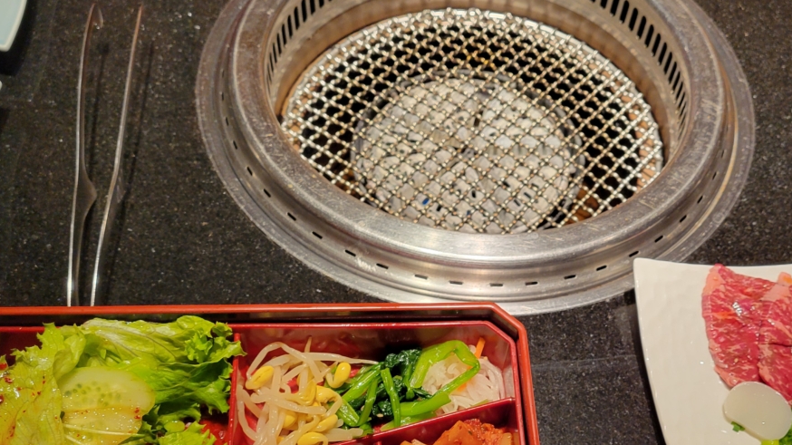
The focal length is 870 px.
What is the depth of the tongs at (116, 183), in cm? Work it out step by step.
Edges: (99, 12), (67, 305)
Real size ≈ 16.8 cm
Size in pixels = √((99 - 67)² + (305 - 12)²) = 295 px
Depth = focal length · real size / size in pixels = 870 · 16.8 / 295 = 49.5 cm
